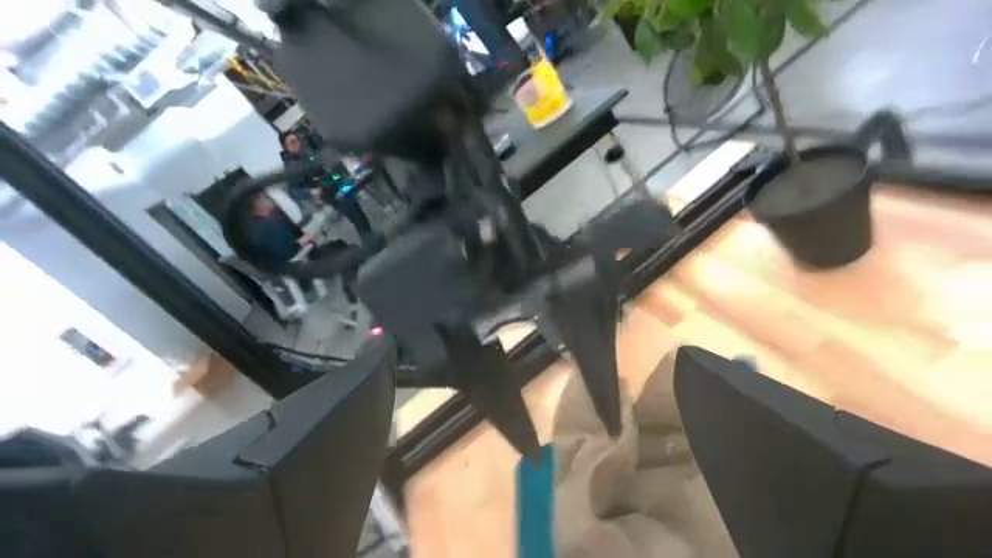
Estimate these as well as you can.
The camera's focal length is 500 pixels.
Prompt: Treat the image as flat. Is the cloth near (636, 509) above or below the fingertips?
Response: below

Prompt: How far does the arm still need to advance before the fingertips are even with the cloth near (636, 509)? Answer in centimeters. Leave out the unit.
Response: 17.7

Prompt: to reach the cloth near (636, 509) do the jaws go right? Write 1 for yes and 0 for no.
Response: 1

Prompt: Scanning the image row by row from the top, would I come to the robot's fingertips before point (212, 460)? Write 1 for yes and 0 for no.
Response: 1

